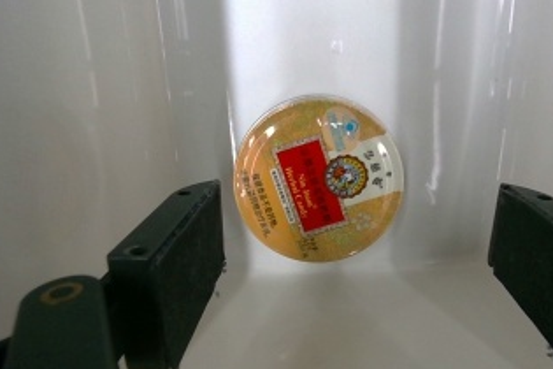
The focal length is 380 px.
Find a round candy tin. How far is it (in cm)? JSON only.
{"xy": [318, 166], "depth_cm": 16.0}
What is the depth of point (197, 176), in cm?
18.5
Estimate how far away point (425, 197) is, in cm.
18.9
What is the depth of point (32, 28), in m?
0.167
